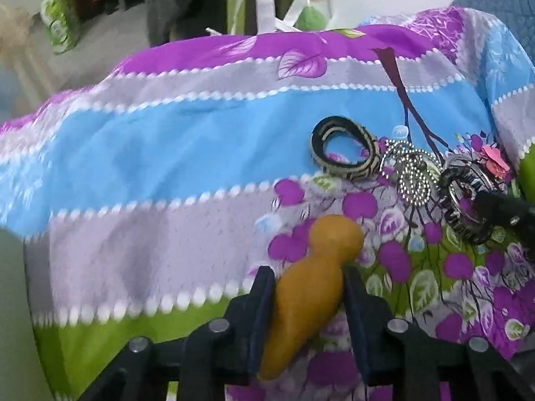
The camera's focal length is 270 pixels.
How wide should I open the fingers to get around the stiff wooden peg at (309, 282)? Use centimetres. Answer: 2.8 cm
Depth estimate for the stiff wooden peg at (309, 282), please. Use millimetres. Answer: 105 mm
